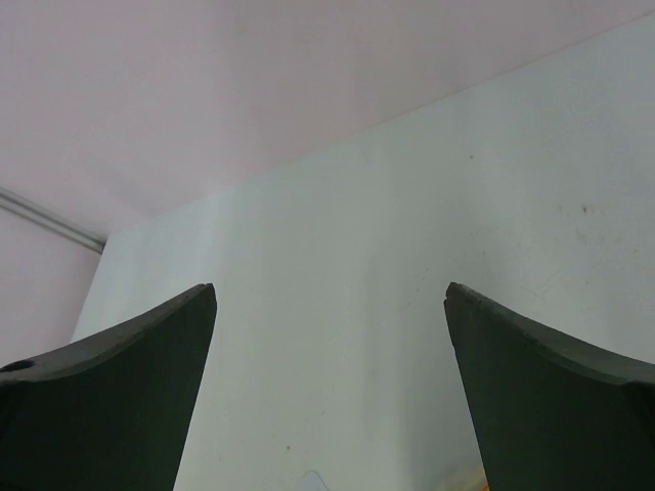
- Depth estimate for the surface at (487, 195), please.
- 47 centimeters
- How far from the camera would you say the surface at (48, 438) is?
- 6 centimeters
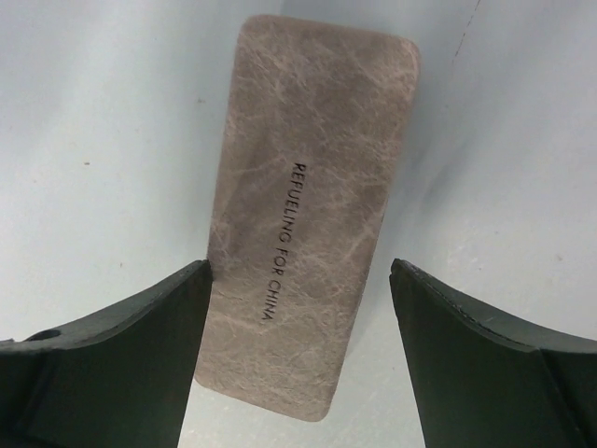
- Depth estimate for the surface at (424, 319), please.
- 11 centimeters
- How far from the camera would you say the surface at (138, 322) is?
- 9 centimeters
